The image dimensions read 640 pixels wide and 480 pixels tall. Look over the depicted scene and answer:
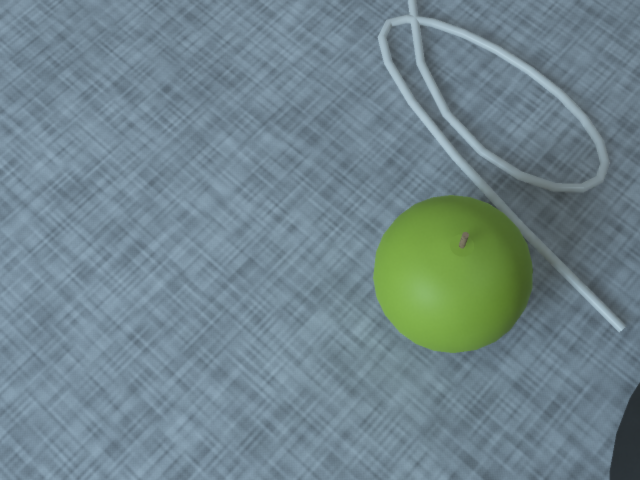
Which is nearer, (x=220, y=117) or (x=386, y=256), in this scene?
(x=386, y=256)

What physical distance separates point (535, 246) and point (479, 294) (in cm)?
7.7

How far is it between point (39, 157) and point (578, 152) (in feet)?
0.855

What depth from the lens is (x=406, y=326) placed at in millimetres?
352

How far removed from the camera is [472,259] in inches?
13.29

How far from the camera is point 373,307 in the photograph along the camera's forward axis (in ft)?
1.292

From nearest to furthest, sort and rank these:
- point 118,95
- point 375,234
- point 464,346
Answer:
point 464,346 < point 375,234 < point 118,95

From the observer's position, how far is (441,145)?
1.390 ft

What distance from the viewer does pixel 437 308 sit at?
1.113 ft

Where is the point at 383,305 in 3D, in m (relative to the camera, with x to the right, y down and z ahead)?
(0.026, 0.027, 0.360)

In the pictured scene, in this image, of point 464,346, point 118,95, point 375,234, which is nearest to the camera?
point 464,346

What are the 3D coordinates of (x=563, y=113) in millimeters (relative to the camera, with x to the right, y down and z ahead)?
(120, -62, 433)

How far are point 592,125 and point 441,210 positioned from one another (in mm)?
120

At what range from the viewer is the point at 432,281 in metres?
0.338

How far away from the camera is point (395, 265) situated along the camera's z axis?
1.140 ft

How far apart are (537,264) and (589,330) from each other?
37 mm

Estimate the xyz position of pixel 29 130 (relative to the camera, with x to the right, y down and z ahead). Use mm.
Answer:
(-143, -54, 432)

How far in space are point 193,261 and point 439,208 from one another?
0.120m

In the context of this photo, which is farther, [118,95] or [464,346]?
[118,95]

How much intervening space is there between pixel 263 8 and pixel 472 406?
9.07 inches

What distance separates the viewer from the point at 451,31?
0.449m

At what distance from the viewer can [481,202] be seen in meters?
0.358
